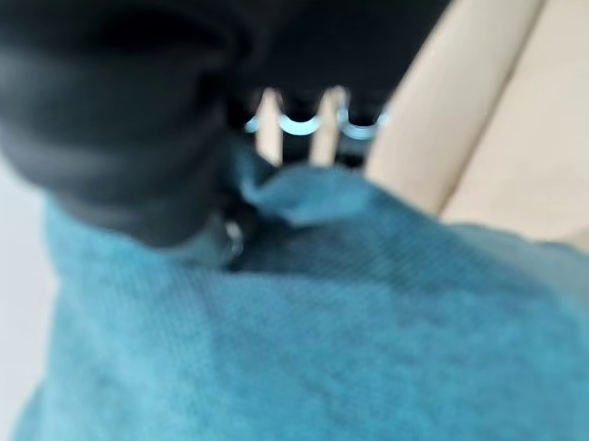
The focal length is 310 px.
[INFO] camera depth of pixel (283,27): 5.9 cm.
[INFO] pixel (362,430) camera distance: 6.6 cm.
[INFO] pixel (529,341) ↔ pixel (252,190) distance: 7.6 cm.
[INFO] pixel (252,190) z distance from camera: 8.5 cm.
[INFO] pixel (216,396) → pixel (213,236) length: 3.5 cm.
